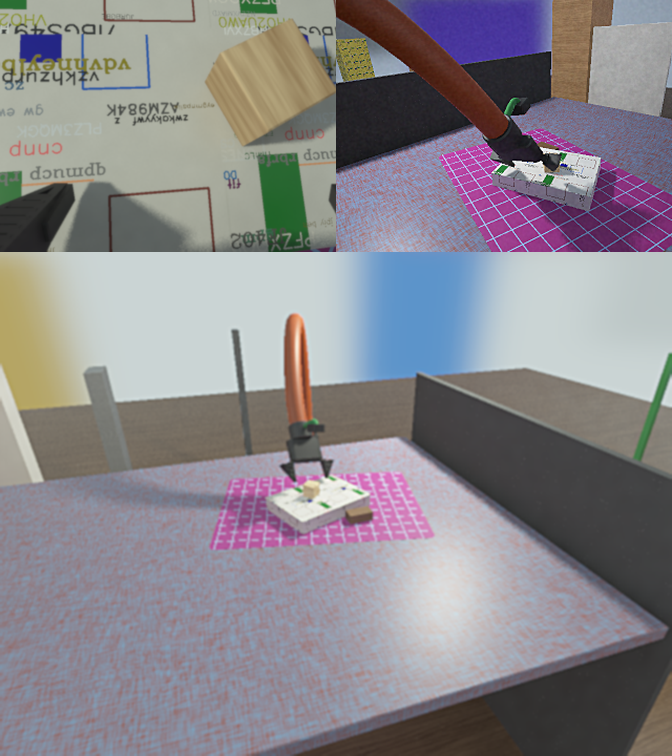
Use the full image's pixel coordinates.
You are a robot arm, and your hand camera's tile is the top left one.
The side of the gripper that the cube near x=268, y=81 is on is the right.
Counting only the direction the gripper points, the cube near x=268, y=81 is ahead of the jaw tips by 1.4 cm.
